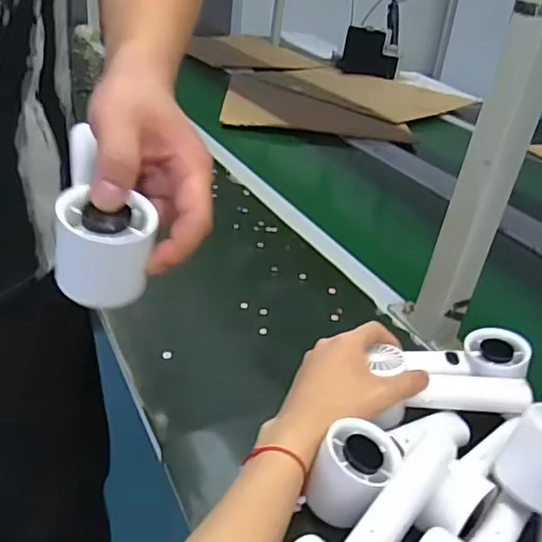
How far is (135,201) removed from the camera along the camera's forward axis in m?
0.36

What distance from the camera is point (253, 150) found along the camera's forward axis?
2146mm

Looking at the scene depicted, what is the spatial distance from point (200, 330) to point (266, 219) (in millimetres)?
293

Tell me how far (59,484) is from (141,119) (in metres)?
0.51

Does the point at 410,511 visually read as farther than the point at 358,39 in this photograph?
No

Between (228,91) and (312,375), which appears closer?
(312,375)

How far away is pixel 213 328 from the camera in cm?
60.7

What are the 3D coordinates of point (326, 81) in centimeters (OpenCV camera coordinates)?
(16.4, -56.2, 171.3)

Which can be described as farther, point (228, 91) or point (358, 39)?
point (358, 39)

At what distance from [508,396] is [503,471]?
0.285ft

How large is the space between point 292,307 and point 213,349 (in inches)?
4.52

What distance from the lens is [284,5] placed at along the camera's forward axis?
193.0 cm

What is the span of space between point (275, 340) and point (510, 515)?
277 millimetres

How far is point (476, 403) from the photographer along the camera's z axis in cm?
48.5

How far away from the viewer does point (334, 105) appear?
4.596 feet

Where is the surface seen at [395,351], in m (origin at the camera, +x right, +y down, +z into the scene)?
(0.110, 0.070, 0.506)

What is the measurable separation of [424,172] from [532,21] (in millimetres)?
664

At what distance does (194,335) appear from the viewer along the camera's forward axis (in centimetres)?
59.3

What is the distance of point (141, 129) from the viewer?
36.0cm

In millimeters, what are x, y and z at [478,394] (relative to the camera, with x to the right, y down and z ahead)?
(178, 105, 493)

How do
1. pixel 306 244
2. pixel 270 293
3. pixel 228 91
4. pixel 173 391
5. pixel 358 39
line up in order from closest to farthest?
pixel 173 391 → pixel 270 293 → pixel 306 244 → pixel 228 91 → pixel 358 39

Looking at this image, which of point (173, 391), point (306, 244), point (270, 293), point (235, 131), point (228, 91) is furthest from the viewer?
point (228, 91)

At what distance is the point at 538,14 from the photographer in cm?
47.0
